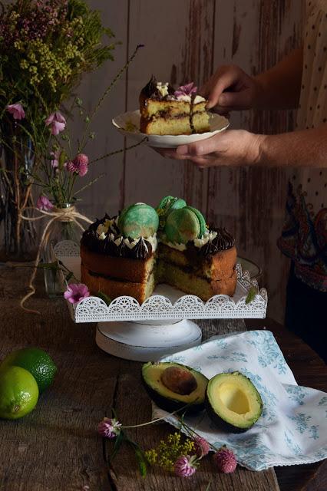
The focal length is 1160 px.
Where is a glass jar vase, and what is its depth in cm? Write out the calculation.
Position in the image: (52, 240)
Edge pixels: (49, 296), (67, 203)
Apparent span = √((67 − 49)² + (296 − 203)²) = 95 px
Physical span ≈ 12.5 cm
Distance from the camera = focal length × physical span ÷ apparent span = 1160 × 12.5 ÷ 95 = 152.6 cm
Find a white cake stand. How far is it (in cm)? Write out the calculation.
Position in the image: (156, 314)
Edge pixels: (71, 311), (264, 316)
Apparent span = √((264 − 71)² + (316 − 311)²) = 193 px
Physical span ≈ 22.7 cm
Distance from the camera = focal length × physical span ÷ apparent span = 1160 × 22.7 ÷ 193 = 136.4 cm
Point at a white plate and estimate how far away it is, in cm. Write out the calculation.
Position in the image: (164, 140)
Edge pixels: (113, 125), (224, 130)
Apparent span = √((224 − 113)² + (130 − 125)²) = 111 px
Physical span ≈ 14.5 cm
Distance from the camera = focal length × physical span ÷ apparent span = 1160 × 14.5 ÷ 111 = 151.5 cm
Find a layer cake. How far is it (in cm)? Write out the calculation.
Position in the image: (157, 253)
Edge pixels: (80, 250), (236, 255)
Apparent span = √((236 − 80)² + (255 − 250)²) = 156 px
Physical span ≈ 18.3 cm
Distance from the camera = focal length × physical span ÷ apparent span = 1160 × 18.3 ÷ 156 = 136.1 cm
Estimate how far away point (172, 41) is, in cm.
194.2
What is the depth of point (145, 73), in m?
1.951
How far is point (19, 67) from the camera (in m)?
1.505
